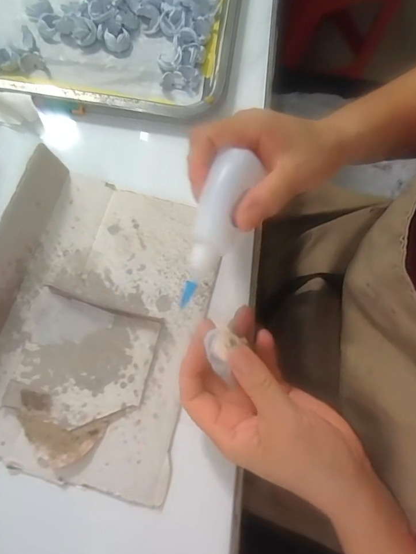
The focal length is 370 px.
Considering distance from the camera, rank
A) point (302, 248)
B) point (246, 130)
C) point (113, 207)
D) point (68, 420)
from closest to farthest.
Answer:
point (246, 130) < point (68, 420) < point (113, 207) < point (302, 248)

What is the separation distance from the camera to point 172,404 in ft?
0.978

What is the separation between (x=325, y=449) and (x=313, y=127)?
20.2 cm

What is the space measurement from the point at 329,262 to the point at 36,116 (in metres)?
0.325

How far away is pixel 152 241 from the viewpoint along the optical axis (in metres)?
0.323

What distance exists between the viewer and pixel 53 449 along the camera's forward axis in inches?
10.96

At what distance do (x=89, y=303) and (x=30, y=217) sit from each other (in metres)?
0.087

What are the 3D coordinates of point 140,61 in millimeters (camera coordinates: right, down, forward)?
(-69, -223, 358)

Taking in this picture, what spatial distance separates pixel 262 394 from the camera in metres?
0.246

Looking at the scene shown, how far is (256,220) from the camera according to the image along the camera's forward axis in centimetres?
23.1

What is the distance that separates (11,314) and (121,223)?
118 mm

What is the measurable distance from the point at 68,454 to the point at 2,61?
0.365m

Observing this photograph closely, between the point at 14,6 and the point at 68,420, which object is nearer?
the point at 68,420

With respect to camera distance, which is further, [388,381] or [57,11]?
[57,11]

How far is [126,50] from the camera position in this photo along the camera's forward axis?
0.359m

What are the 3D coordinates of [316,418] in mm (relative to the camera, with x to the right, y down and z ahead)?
(64, 84, 245)

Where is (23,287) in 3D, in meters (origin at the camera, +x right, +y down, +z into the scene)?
(-0.154, 0.008, 0.300)

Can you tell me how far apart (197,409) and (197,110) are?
0.847ft

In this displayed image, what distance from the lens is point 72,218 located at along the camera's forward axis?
1.038ft

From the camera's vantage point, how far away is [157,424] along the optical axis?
11.55 inches

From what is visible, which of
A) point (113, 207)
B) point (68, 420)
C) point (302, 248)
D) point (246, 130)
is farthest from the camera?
point (302, 248)

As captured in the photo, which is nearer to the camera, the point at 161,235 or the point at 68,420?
the point at 68,420

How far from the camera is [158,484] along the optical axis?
285mm
